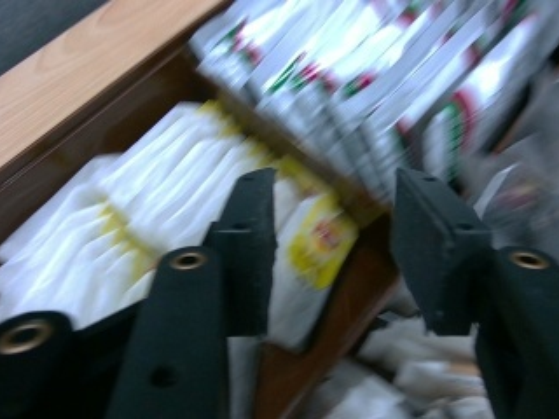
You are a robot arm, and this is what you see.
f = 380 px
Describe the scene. A black two-fingered gripper is held over a dark brown container with compartments full of packets. One compartment has a row of white packets with yellow markings, and another has silvery-white packets with red and green markings. A light wood-coloured edge runs across the top left, and the image is somewhat blurry.
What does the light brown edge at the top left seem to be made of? Wood or wood laminate
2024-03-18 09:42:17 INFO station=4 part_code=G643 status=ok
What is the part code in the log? The part code is G643.
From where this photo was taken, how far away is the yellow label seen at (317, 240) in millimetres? The yellow label seen at (317, 240) sits about 153 mm away.
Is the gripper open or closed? Open
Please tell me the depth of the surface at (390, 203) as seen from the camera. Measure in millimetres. 143 mm from the camera.
